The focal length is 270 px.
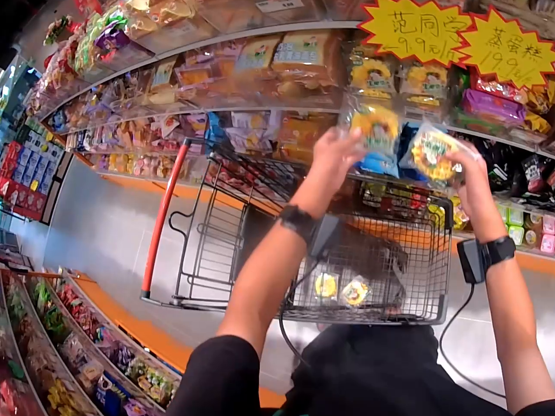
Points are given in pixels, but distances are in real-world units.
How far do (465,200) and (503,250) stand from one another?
0.346 ft

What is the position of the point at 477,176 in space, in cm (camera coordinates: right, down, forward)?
(28.0, -5.1, 29.9)

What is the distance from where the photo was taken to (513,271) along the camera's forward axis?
0.849 ft

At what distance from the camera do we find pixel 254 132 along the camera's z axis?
0.907m

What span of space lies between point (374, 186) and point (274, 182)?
361 millimetres

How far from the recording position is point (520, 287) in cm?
24.5

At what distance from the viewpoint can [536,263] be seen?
0.848 metres

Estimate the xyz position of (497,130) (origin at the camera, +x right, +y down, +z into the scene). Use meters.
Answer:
(0.469, -0.187, 0.421)

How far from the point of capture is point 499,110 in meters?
0.365

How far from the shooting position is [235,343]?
0.272 m

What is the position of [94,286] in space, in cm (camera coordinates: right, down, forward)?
(-179.9, 68.1, 202.1)

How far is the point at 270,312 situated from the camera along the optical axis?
1.190ft

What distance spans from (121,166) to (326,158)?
195.6 cm

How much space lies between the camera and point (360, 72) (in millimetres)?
493

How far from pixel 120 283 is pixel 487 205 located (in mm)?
2538

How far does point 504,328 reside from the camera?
0.246 metres
